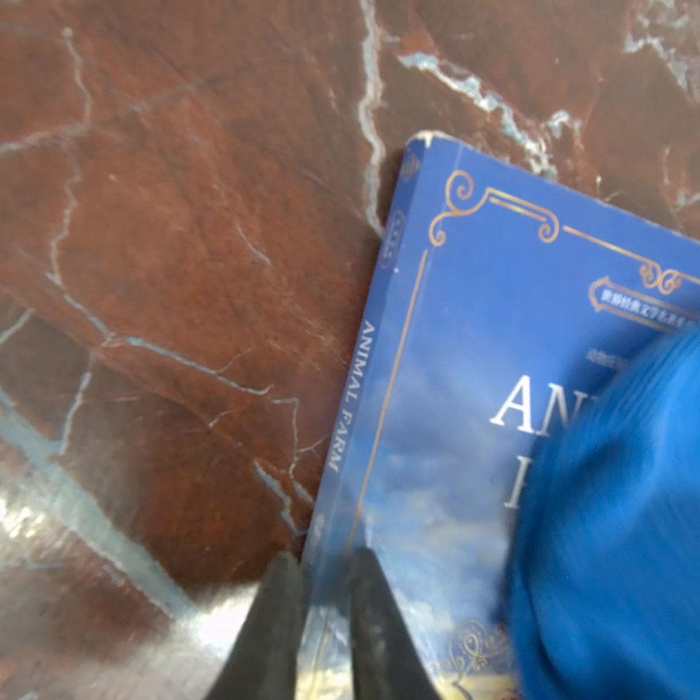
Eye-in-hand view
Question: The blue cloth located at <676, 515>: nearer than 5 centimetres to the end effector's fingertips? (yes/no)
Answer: no

